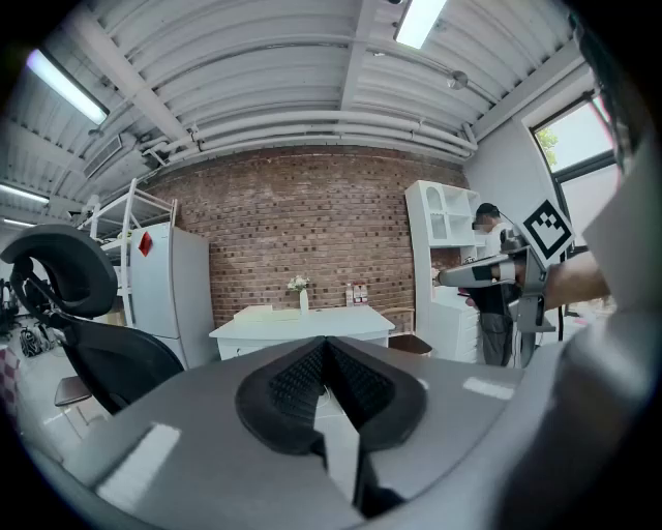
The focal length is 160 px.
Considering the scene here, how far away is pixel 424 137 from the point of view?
1.398 meters

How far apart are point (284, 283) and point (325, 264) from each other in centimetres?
44.2

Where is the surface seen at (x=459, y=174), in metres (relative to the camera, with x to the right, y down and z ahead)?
(2.016, -1.338, 1.792)

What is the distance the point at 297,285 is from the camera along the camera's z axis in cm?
138.6

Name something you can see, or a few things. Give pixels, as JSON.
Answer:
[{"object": "tall white cabinet", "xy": [179, 295]}, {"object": "red diamond sign", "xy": [146, 244]}]

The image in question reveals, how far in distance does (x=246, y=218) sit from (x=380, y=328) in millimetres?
1582

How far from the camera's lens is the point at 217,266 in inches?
56.90

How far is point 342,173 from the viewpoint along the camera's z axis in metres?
1.612

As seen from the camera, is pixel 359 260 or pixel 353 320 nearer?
pixel 353 320

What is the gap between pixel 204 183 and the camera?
1460 millimetres

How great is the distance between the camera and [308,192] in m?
1.566

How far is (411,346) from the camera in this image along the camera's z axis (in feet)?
3.960

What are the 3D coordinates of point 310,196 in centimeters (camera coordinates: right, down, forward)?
(-18.5, -68.8, 156.7)

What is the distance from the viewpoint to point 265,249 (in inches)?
59.09

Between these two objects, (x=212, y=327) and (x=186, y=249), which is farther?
(x=212, y=327)

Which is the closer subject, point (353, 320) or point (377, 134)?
point (353, 320)

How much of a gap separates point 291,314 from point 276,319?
15.8cm

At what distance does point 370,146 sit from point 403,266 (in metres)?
1.528
